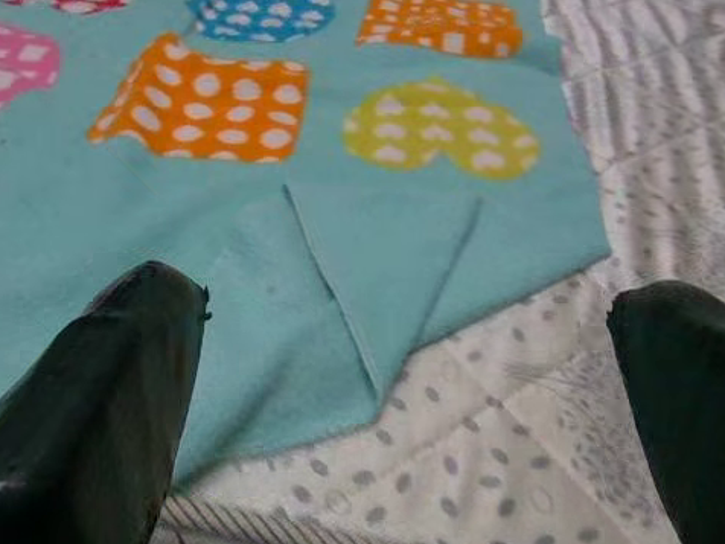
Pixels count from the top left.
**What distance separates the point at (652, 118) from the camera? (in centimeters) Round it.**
approximately 45 centimeters

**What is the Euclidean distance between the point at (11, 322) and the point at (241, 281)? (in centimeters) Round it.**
approximately 10 centimeters

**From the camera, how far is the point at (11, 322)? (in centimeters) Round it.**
approximately 26 centimeters

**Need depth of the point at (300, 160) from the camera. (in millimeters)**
approximately 367 millimeters

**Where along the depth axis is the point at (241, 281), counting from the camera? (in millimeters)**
approximately 290 millimeters

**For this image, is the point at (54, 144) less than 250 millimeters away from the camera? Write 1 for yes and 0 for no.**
0

